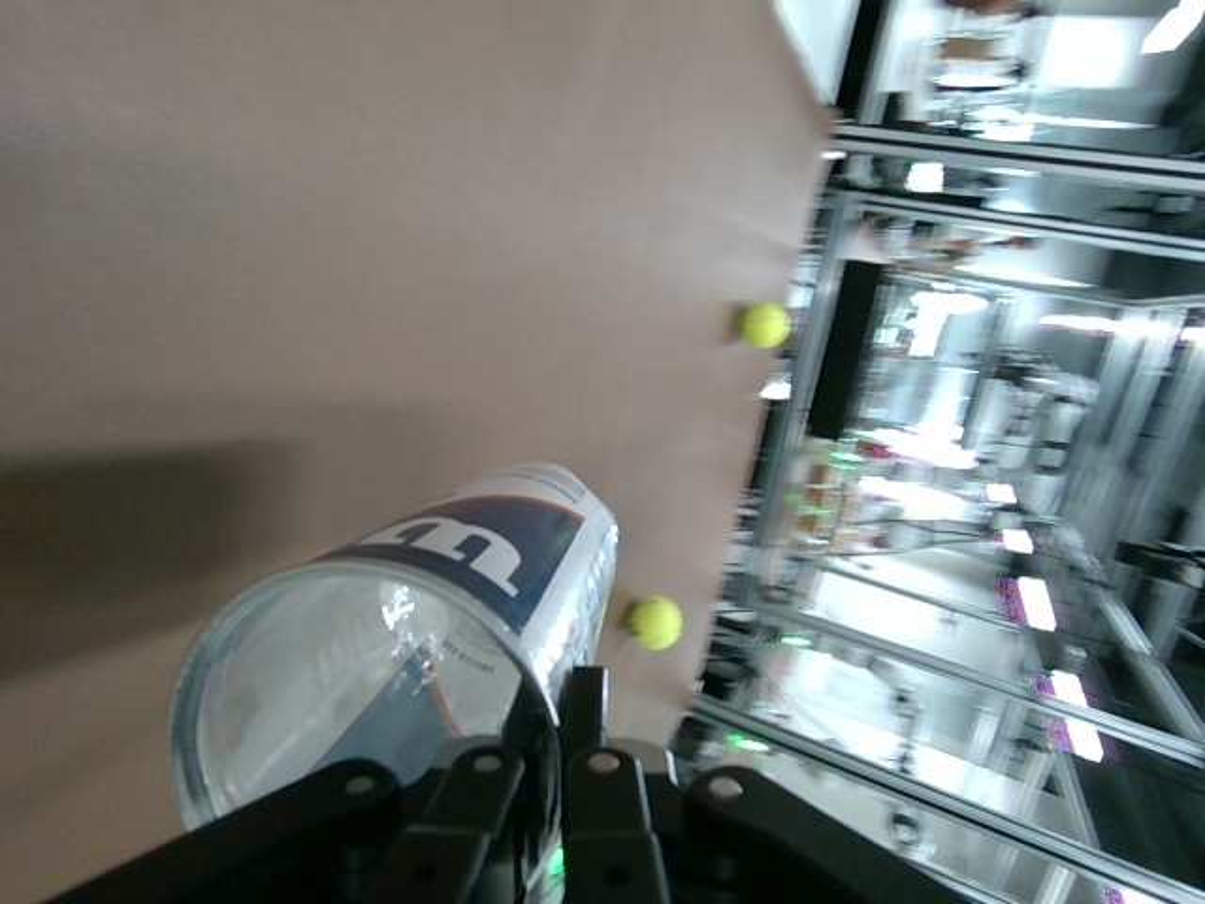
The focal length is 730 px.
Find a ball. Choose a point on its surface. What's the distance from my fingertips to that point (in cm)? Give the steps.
Where the fingertips would meet: at (562, 736), depth ≈ 16.4 cm
Ball: at (654, 616), depth ≈ 93.8 cm
Ahead = object depth − fingertip depth = 93.8 − 16.4 = 77.4 cm
Right of the fingertips ≈ 6.9 cm
Down from the fingertips ≈ 13.9 cm
Straight-line distance = √(ahead² + right² + down²) = √(77.4² + 6.9² + 13.9²) = 78.9 cm
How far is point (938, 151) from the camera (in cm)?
122.7
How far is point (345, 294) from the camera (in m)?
0.343
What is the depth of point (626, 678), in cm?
102.2
